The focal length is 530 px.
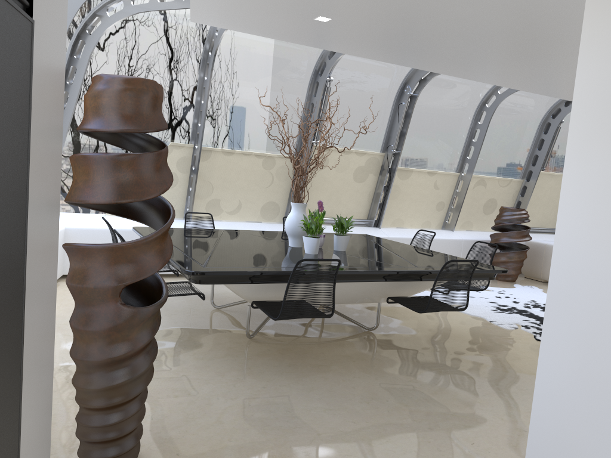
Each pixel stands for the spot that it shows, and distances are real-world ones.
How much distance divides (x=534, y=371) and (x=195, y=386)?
110 inches

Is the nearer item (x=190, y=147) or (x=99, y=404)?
(x=99, y=404)

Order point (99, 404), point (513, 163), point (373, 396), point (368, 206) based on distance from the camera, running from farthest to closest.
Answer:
point (513, 163) > point (368, 206) > point (373, 396) > point (99, 404)

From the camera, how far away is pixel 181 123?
6.87 m

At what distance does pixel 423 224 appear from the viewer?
9202 mm

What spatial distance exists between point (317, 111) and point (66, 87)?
10.3ft

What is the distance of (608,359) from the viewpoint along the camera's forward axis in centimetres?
206

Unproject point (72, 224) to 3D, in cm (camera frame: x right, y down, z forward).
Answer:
(-278, -5, 631)

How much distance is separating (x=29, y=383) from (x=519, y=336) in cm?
496

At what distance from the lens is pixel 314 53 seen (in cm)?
702

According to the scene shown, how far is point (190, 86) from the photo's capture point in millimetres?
6727

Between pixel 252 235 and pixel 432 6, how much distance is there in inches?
115

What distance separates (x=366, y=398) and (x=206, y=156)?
14.7ft

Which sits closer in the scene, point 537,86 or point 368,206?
point 537,86

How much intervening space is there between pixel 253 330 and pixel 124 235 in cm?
255

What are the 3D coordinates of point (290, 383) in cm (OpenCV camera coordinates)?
(-10, 109, 373)

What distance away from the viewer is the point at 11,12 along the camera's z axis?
1.22 metres

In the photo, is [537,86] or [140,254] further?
[537,86]

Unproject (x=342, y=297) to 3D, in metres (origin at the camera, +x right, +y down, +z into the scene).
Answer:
(0.33, 0.62, 4.74)

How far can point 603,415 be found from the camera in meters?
2.07

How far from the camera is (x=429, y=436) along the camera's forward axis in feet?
10.2

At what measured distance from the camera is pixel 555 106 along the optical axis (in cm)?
917

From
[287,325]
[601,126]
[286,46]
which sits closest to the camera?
[601,126]
